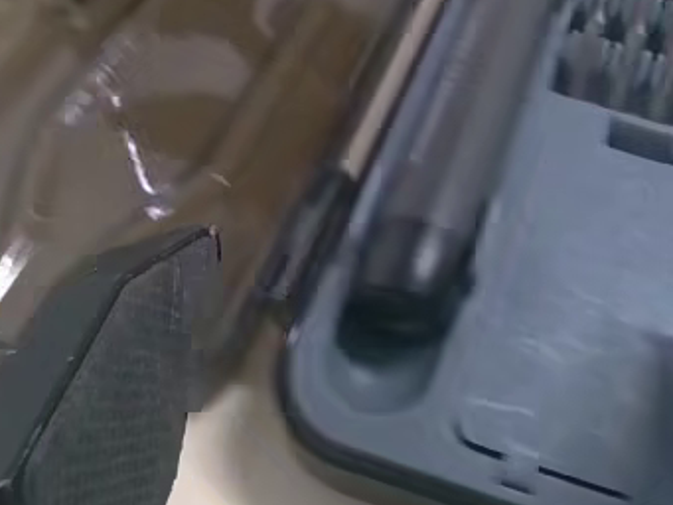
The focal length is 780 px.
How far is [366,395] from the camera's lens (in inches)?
4.27

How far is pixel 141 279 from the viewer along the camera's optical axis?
8.3 cm

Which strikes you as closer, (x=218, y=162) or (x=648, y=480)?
(x=648, y=480)

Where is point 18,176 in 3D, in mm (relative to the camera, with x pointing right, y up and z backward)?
(-54, 13, -140)

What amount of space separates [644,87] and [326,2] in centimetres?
6.9

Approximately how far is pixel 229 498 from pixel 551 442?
0.045 metres

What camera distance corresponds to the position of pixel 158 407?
0.281 ft

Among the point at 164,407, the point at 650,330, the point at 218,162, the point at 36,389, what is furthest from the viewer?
the point at 218,162

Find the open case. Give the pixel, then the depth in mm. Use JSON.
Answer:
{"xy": [608, 214], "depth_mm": 124}

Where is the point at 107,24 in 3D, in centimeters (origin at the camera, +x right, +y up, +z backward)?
(-4.6, 4.6, -16.0)

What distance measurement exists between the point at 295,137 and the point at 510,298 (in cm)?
5.2

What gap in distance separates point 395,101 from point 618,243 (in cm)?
4.8

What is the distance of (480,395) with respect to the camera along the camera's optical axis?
10.8 cm

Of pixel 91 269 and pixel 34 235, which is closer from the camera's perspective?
pixel 91 269

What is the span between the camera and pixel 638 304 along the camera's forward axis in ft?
0.376

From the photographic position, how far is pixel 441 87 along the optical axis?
5.31 inches

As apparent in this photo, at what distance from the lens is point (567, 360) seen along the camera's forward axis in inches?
4.34

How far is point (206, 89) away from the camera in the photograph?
15.2cm
